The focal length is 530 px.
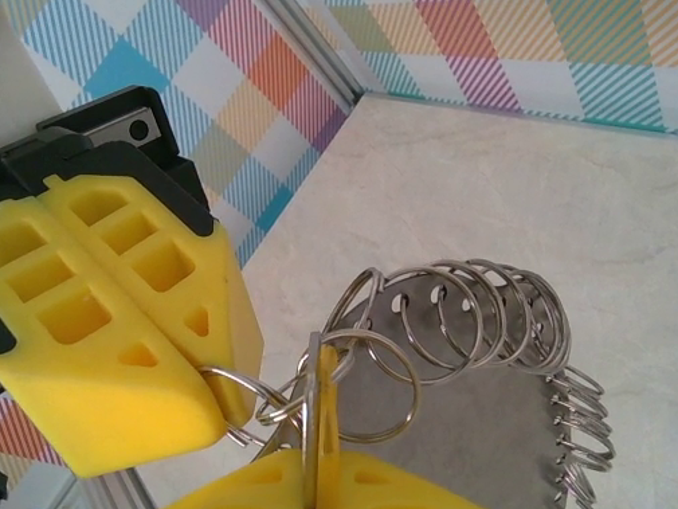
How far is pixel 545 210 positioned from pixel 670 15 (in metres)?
0.209

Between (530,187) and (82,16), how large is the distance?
59.6 centimetres

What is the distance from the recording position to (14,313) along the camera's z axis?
9.1 cm

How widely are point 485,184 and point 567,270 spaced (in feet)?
0.539

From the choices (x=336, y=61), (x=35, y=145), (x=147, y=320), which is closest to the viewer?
(x=147, y=320)

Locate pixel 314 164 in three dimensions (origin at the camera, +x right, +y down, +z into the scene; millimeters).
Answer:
(-41, -150, 893)

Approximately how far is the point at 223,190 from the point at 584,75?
0.543 meters

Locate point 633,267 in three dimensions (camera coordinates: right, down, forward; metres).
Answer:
(0.282, 0.013, 0.517)

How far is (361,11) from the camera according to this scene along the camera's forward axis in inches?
29.04

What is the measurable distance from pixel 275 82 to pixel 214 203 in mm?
222

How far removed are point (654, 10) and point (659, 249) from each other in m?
0.211

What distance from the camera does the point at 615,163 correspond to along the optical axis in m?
0.583

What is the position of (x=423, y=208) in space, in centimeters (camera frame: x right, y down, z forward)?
(11.1, -6.0, 70.6)

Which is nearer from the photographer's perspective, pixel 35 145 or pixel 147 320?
pixel 147 320

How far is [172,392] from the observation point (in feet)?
0.280

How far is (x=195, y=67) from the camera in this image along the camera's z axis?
0.780m

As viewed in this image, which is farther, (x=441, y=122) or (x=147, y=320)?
(x=441, y=122)

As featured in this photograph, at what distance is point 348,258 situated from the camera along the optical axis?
73.9 centimetres

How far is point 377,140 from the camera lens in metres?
0.830

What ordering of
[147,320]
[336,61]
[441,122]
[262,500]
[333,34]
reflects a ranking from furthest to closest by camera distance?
[336,61], [333,34], [441,122], [147,320], [262,500]

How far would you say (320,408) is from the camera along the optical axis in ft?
0.252

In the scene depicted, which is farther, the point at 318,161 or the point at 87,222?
the point at 318,161

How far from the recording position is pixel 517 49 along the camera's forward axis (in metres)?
0.615
